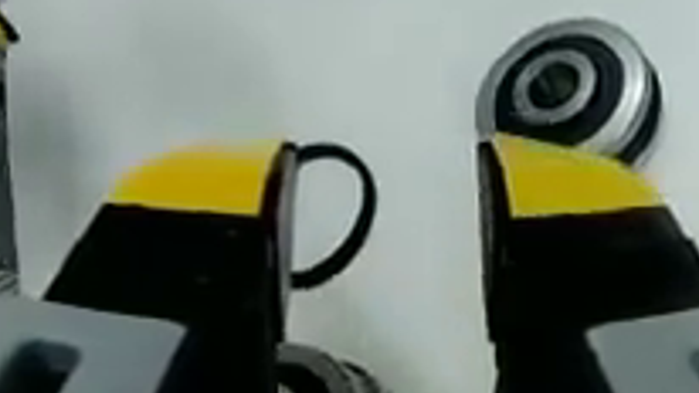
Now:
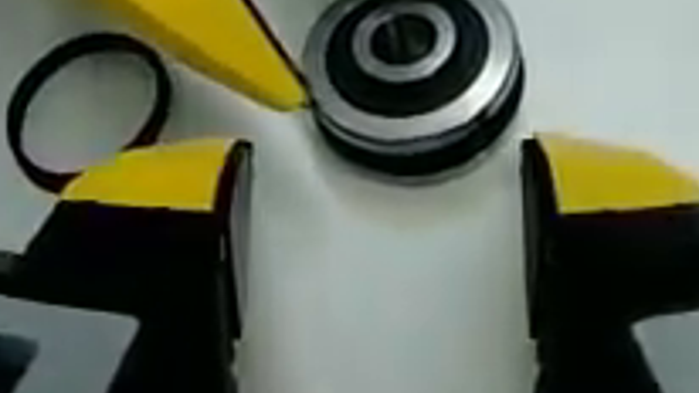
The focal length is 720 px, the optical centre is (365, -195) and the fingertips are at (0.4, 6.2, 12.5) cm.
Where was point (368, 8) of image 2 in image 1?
[521, 65]
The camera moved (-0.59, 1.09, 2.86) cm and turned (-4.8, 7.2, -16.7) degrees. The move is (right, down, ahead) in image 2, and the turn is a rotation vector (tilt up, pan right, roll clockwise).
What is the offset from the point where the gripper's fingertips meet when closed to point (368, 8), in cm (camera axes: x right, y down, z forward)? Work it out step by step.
Same point in image 1: (521, 65)
Lens distortion: too large to triangulate
Depth by eye ≈ 13.5 cm
Right of the camera = (x - centre x) * depth / focal length = (368 - 365) * 13.5 / 720 = 0.1 cm
Down from the camera = (y - centre y) * depth / focal length = (8 - (-195)) * 13.5 / 720 = 3.8 cm
From the fingertips = (right, down, depth) - fingertips = (0.1, 3.8, 13.5) - (0.4, 6.2, 12.5) = (-0.3, -2.4, 1.0) cm
Between the fingers? no
